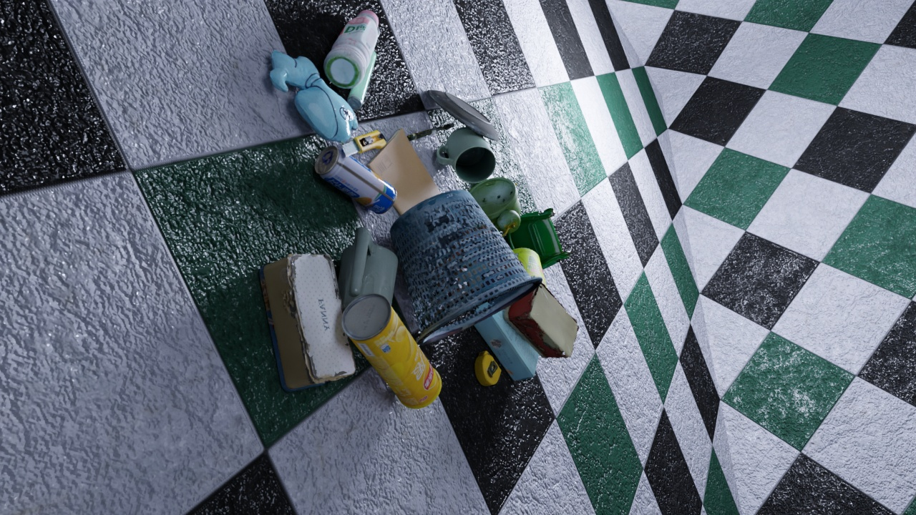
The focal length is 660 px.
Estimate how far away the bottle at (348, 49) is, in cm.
112.9
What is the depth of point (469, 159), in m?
1.275
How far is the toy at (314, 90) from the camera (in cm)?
100.3
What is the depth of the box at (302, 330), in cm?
84.7
